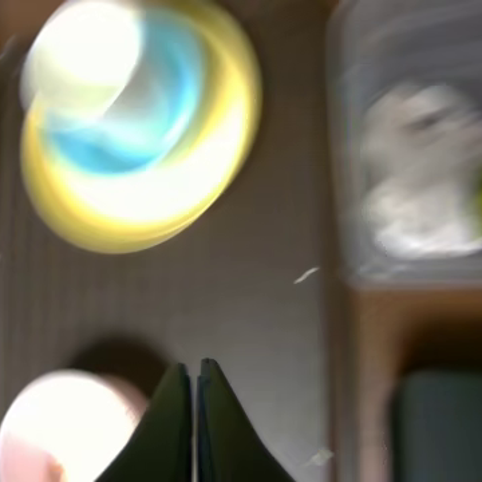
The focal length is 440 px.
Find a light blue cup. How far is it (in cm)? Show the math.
Location: (115, 146)
Endpoints: (76, 164), (198, 40)
Size in pixels = √((198 - 76)² + (164 - 40)²) = 174 px
Actual size ≈ 12.4 cm
Distance from the camera = focal length · actual size / size in pixels = 440 · 12.4 / 174 = 31.4 cm
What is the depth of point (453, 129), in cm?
25.0
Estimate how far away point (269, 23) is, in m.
0.306
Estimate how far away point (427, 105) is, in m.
0.260
